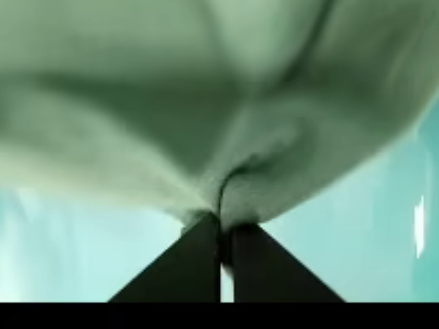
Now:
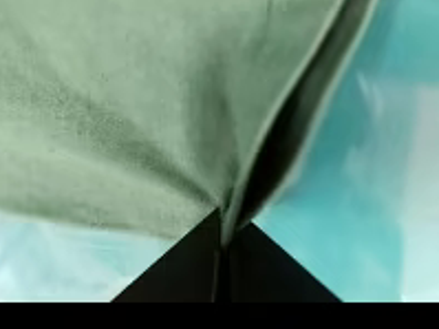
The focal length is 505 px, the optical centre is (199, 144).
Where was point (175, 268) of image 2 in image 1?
on the gripper
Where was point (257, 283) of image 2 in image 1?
on the gripper
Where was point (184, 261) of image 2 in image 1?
on the gripper
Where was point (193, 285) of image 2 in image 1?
on the gripper
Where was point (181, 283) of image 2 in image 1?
on the gripper
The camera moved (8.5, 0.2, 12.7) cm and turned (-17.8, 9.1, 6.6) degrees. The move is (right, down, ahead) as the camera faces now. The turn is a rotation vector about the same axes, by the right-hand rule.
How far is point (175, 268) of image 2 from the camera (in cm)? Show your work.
Match in image 1: it moves with the camera, so can't triangulate
Estimated depth ≈ 12.1 cm
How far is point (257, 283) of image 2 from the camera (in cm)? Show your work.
Match in image 1: it moves with the camera, so can't triangulate
Estimated depth ≈ 11.3 cm
